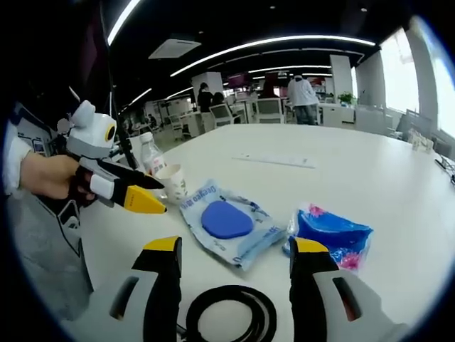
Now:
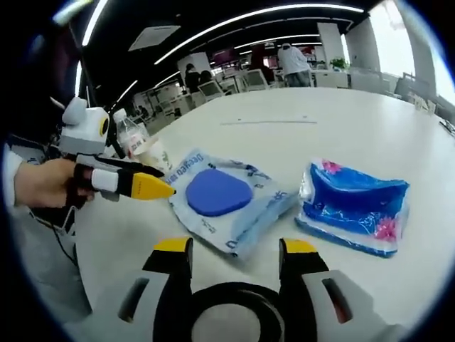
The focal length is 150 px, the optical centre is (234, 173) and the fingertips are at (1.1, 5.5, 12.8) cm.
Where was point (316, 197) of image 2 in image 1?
[299, 234]
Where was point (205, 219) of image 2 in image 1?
[217, 240]
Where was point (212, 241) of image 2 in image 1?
[222, 256]
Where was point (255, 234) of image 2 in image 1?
[254, 254]
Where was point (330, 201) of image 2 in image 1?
[311, 237]
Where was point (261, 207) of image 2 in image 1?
[259, 237]
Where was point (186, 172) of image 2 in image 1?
[200, 200]
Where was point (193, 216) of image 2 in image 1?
[207, 236]
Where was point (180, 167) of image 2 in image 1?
[195, 195]
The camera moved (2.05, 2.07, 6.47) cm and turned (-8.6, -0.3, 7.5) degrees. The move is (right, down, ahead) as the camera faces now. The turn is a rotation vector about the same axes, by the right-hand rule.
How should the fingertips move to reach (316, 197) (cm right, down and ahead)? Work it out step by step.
Match in image 1: (299, 234)
Lens distortion: too large to triangulate
Depth ~ 14.5 cm
Right of the camera ~ 9.0 cm
Down from the camera ~ 2.7 cm
Offset = (right, down, depth) - fingertips = (9.0, 2.7, 14.5) - (1.1, 5.5, 12.8) = (7.9, -2.8, 1.7) cm
Between the fingers? no
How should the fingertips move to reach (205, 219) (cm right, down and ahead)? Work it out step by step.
Match in image 1: (217, 240)
Lens distortion: small
Corrected for the turn = (217, 240) rotated by (8.6, 0.3, -7.5) degrees = (226, 216)
Parallax in x = 226 - 205 = 21 px
Pixels from centre = 226 - 234 = -8 px
Depth = (focal length * move right - pixels from centre * move ahead) / parallax = (150 * 2.05 - (-8) * 6.47) / 21 = (307.5 - (-51.76)) / 21 = 359.26 / 21 = 17.1 cm
Right of the camera ~ -3.4 cm
Down from the camera ~ 5.5 cm
Offset = (right, down, depth) - fingertips = (-3.4, 5.5, 17.1) - (1.1, 5.5, 12.8) = (-4.5, 0.0, 4.3) cm
Between the fingers? no
